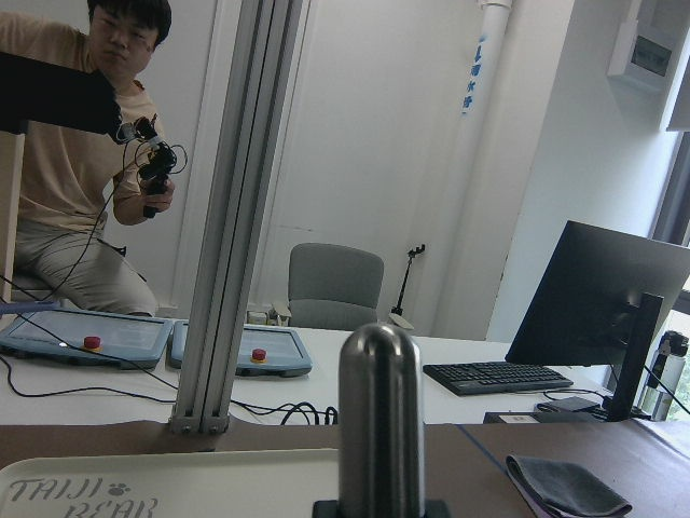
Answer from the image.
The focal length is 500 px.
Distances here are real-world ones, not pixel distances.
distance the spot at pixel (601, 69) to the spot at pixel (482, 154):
0.64 m
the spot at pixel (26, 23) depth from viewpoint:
1.30 m
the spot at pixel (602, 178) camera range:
2.47 m
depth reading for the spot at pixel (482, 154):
2.56 m
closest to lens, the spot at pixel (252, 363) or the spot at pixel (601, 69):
the spot at pixel (252, 363)
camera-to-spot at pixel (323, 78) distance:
2.54 m
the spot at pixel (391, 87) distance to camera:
2.69 m
